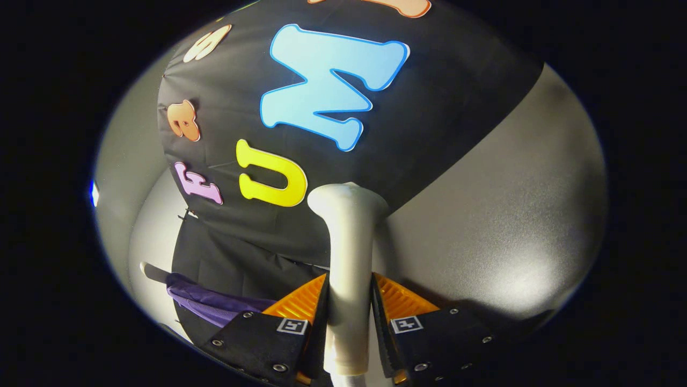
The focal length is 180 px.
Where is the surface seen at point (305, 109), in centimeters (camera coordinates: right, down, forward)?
(-11.0, -26.7, 38.8)

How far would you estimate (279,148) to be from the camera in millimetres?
500

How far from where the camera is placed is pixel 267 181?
2.051 ft

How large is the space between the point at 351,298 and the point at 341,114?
1.420 feet

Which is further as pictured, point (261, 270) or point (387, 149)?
point (261, 270)

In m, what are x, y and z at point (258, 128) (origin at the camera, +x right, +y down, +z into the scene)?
(-0.275, -0.251, 0.445)

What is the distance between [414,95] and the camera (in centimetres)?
31.4

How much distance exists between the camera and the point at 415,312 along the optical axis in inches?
2.90

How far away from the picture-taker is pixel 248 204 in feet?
2.484

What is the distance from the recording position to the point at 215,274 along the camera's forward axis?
2.679 ft

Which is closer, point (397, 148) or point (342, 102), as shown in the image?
point (342, 102)

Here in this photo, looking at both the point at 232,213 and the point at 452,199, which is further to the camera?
the point at 232,213

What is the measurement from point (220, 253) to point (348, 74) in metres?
1.285

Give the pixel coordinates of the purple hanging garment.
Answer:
(209, 301)

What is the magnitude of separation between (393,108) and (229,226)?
109.9 centimetres

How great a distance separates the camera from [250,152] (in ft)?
1.721

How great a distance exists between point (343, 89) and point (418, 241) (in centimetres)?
39.2

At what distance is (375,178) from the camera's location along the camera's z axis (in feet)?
1.784

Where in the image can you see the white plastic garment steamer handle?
(349, 252)
